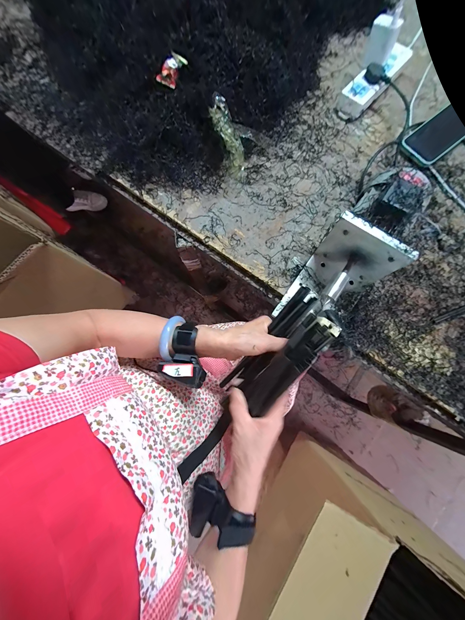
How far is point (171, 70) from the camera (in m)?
0.412
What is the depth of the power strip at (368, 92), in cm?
48.1
